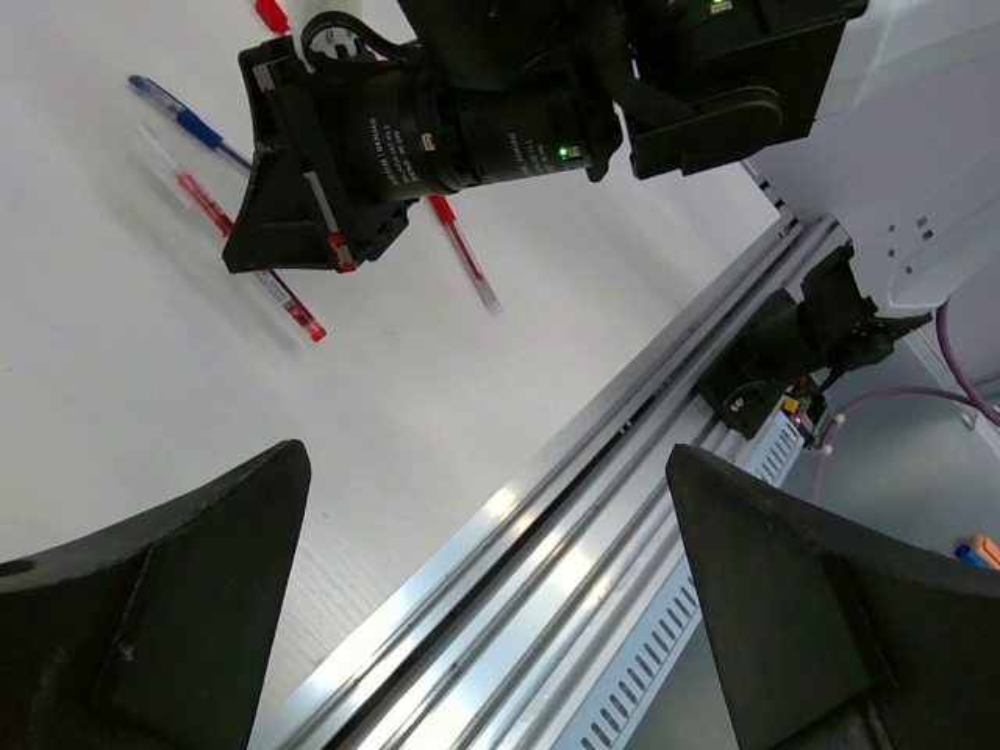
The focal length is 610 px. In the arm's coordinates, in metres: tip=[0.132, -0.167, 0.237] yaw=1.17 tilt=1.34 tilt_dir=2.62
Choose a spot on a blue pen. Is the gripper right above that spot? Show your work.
Blue pen: pixel (147, 86)
Going straight down, the gripper lands at: (307, 576)
Error right in the image: about -0.147 m
Error up in the image: about 0.293 m
Image right, in the arm's axes = (cos(yaw), sin(yaw)) = (cos(1.17), sin(1.17)) = (0.390, 0.921)
Image up, in the arm's axes = (-sin(yaw), cos(yaw)) = (-0.921, 0.390)
Move = error right * image right + error up * image up = -0.147 * (0.390, 0.921) + 0.293 * (-0.921, 0.390) = (-0.327, -0.021) m
New position = tip + move = (0.132, -0.167) + (-0.327, -0.021) = (-0.195, -0.188) m
Length of the move = sqrt((-0.327)^2 + (-0.021)^2) = 0.328 m
Lined up (within 0.02 m)? 0.328 >= 0.02, so no
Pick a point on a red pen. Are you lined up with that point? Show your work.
Red pen: pixel (474, 266)
Going straight down, the gripper lands at: (307, 576)
Error right in the image: about 0.091 m
Error up in the image: about 0.235 m
Image right, in the arm's axes = (cos(yaw), sin(yaw)) = (cos(1.17), sin(1.17)) = (0.390, 0.921)
Image up, in the arm's axes = (-sin(yaw), cos(yaw)) = (-0.921, 0.390)
Move = error right * image right + error up * image up = 0.091 * (0.390, 0.921) + 0.235 * (-0.921, 0.390) = (-0.181, 0.175) m
New position = tip + move = (0.132, -0.167) + (-0.181, 0.175) = (-0.049, 0.008) m
Length of the move = sqrt((-0.181)^2 + 0.175^2) = 0.252 m
Lined up (within 0.02 m)? 0.252 >= 0.02, so no
